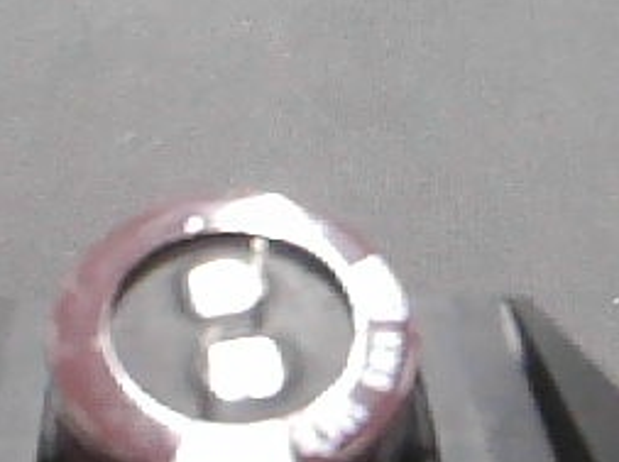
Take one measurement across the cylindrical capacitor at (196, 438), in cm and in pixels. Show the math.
True size ≈ 2.6 cm
Edge pixels: (59, 438), (402, 438)
Size in the image = 402 - 59 = 343 px
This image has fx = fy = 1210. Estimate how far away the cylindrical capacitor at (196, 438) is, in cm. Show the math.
Depth = focal length * true size / size in the image = 1210 * 2.6 / 343 = 9.2 cm
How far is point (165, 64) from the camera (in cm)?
73.5
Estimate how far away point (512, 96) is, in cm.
71.7
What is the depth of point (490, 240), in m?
0.620
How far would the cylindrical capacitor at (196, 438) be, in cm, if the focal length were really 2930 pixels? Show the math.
Depth = focal length * true size / size in the image = 2930 * 2.6 / 343 = 22.2 cm
